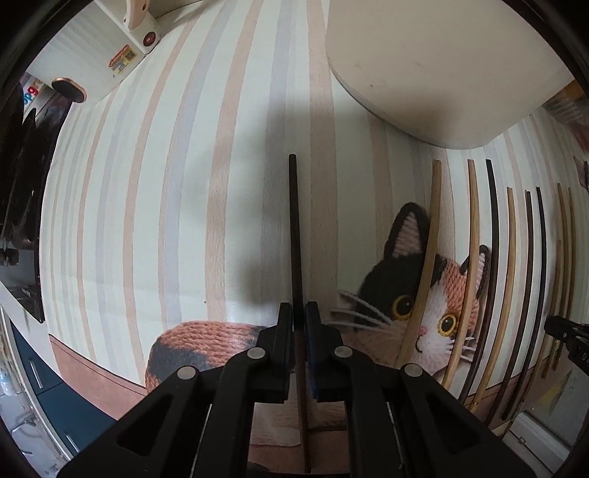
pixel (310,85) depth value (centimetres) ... 13
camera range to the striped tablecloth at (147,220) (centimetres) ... 13
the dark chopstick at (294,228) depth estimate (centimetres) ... 13
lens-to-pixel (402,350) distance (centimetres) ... 12
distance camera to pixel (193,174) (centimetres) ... 13
